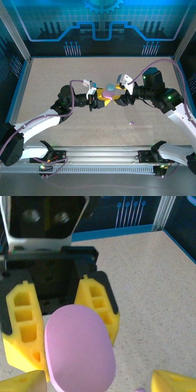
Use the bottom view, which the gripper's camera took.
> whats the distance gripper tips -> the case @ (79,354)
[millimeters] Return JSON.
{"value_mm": 20}
